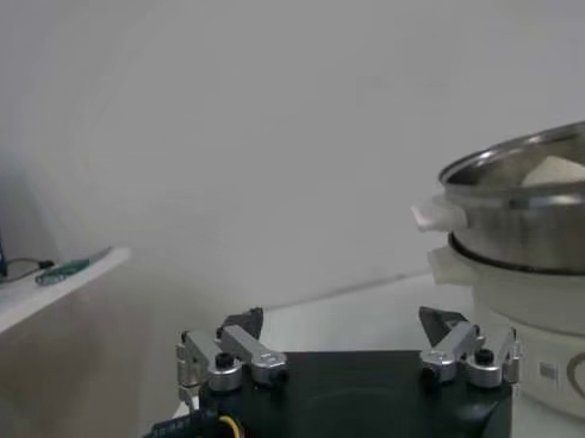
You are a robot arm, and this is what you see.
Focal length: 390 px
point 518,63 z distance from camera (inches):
24.1
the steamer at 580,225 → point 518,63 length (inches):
18.4
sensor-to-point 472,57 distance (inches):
24.6
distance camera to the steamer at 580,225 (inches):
10.3
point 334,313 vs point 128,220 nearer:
point 334,313
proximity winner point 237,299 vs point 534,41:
point 534,41
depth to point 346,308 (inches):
26.4
